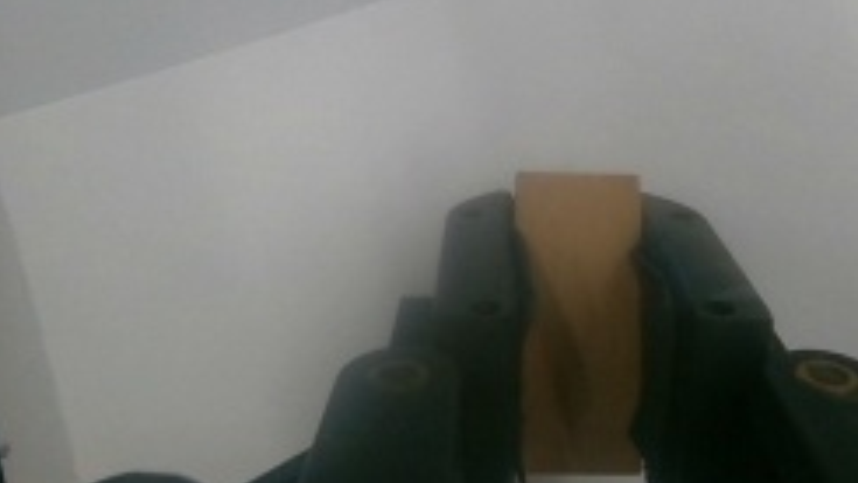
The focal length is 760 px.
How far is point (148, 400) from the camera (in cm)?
10.8
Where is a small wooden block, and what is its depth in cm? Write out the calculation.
Pixel: (576, 211)
Endpoints: (577, 176), (577, 470)
Apparent span = 470 − 176 = 294 px
True span ≈ 3.6 cm
Distance = focal length × true span ÷ apparent span = 760 × 3.6 ÷ 294 = 9.3 cm
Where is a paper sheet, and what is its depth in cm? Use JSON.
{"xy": [723, 50], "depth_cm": 11.9}
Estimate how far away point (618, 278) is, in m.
0.091
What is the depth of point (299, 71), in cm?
11.6
